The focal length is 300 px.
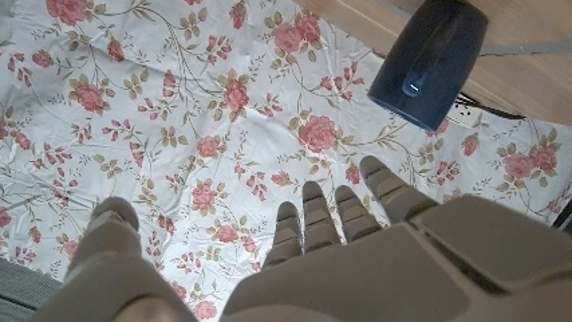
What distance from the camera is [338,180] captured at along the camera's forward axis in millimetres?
709

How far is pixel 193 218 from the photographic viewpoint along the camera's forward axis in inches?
28.99

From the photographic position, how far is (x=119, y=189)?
730mm

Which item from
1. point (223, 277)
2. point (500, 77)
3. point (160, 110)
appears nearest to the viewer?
point (500, 77)

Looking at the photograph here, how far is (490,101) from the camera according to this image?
21.85 inches

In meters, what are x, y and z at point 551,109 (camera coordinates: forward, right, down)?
(0.427, 0.368, -0.065)

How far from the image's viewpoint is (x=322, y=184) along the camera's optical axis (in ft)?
2.337

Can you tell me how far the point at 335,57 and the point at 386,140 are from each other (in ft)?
0.679

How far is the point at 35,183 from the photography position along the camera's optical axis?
0.718 metres

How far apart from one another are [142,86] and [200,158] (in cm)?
19.2

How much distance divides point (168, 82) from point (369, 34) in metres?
0.428

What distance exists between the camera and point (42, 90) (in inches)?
26.01

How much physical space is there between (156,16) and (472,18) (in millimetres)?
582

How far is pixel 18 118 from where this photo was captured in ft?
2.199

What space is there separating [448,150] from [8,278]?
1952 millimetres

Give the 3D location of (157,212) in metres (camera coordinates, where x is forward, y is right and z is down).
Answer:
(0.744, -0.328, 0.122)

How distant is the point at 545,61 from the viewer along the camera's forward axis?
1.009 ft

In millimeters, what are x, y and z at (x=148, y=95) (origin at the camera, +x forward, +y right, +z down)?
(669, -312, -133)

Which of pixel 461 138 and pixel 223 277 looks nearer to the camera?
pixel 461 138

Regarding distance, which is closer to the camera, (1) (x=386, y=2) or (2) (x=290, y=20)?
(1) (x=386, y=2)

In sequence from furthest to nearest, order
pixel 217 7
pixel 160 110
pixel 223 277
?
pixel 223 277, pixel 160 110, pixel 217 7

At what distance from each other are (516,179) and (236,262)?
68.9 cm

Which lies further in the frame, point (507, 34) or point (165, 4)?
point (165, 4)
